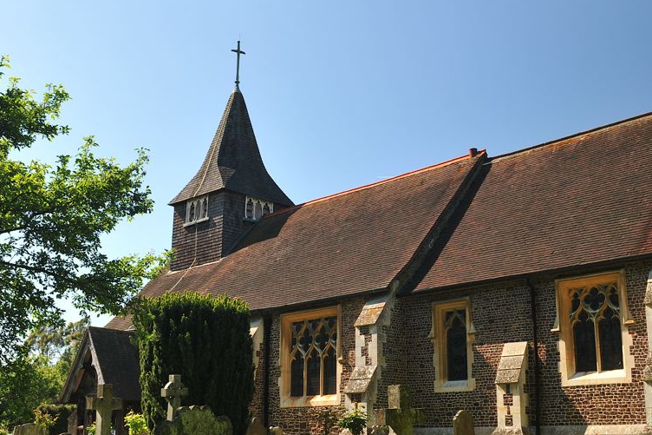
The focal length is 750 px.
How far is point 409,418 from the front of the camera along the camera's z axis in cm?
863

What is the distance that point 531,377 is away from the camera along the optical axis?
17303 mm

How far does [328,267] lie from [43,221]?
1165 centimetres

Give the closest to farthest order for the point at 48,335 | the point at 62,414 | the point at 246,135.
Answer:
1. the point at 62,414
2. the point at 246,135
3. the point at 48,335

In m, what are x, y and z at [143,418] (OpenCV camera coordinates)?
(-4.64, 5.12, 19.29)

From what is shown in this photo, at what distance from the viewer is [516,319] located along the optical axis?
17.9 meters

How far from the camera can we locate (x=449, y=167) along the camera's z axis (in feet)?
83.4

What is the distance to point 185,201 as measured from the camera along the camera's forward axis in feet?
111

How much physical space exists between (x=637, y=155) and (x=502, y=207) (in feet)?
13.0

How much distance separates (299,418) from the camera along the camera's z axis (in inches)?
851

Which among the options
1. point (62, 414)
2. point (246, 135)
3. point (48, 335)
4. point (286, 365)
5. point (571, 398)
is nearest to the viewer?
point (571, 398)

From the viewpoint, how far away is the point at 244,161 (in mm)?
34143

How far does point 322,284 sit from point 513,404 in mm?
7467

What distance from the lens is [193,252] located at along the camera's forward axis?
108 ft

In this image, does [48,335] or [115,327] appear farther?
[48,335]

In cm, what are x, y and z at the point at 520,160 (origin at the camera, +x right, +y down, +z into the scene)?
(616, -181, 2331)

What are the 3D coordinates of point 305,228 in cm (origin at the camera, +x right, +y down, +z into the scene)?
(-74, 43, 2807)

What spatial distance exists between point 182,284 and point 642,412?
20.0m

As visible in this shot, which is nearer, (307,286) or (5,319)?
(5,319)

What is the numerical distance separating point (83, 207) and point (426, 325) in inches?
390

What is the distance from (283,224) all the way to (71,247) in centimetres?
1768

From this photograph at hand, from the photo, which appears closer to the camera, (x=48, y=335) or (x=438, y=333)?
(x=438, y=333)

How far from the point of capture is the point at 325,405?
20970 mm
